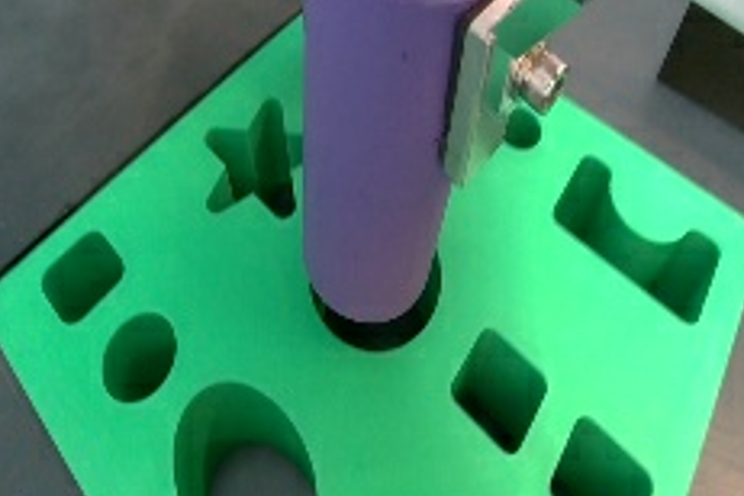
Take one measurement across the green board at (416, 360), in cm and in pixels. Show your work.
Physical span ≈ 25.7 cm
Edge pixels: (33, 251), (699, 441)
Span in pixels = √((699 − 33)² + (441 − 251)²) = 693 px
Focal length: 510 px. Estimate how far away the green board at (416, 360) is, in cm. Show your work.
Distance = focal length × physical span / span in pixels = 510 × 25.7 / 693 = 18.9 cm
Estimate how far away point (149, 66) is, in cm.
29.6
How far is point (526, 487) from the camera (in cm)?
16.3
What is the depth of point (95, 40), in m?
0.279
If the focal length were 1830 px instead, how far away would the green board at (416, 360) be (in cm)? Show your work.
Distance = focal length × physical span / span in pixels = 1830 × 25.7 / 693 = 67.9 cm
